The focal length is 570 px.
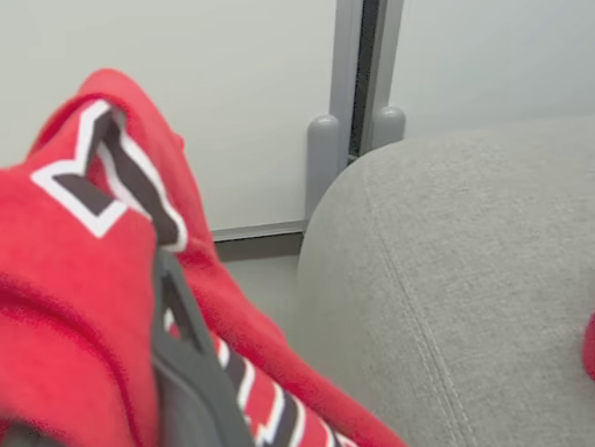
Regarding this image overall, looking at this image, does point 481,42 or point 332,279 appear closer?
point 332,279

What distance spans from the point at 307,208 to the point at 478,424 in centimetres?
56.6

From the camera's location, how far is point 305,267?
0.54 meters

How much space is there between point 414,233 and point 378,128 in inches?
15.97

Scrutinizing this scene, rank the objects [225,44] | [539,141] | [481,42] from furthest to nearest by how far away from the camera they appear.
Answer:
[481,42] > [225,44] > [539,141]

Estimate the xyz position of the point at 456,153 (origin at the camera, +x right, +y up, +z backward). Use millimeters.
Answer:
(113, 51, -468)

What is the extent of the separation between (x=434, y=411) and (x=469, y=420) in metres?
0.02

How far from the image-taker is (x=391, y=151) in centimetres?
50.1

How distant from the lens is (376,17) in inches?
27.68

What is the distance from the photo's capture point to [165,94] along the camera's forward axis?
2.231ft

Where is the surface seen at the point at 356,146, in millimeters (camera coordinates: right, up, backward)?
(73, 102, -808)

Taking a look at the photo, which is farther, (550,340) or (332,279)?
(332,279)

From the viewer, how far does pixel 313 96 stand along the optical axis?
737 mm

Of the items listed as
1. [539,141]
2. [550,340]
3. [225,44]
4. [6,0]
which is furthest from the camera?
[225,44]

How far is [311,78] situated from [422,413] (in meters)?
0.50

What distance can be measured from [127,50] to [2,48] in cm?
14.5

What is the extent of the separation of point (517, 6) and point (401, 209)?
42.3 centimetres

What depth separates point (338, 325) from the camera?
413mm

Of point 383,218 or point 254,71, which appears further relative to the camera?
point 254,71

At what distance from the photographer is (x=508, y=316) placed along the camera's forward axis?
0.33 metres

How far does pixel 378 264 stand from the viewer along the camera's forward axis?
397 mm

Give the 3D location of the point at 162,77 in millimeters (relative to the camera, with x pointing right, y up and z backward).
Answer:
(-159, 176, -670)

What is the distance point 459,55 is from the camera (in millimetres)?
753
